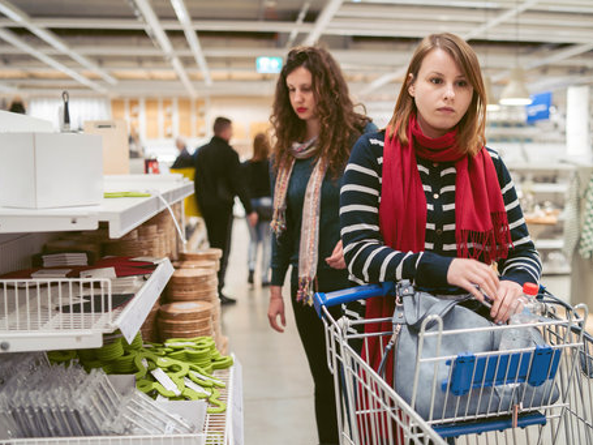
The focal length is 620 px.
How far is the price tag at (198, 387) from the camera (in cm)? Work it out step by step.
Opposite edges: (183, 379), (210, 395)
Real span ≈ 11.1 cm
Span in the image = sqrt((210 - 183)^2 + (395 - 379)^2) = 31 px
Distance = focal length * real span / span in the image = 620 * 11.1 / 31 = 222.0 cm
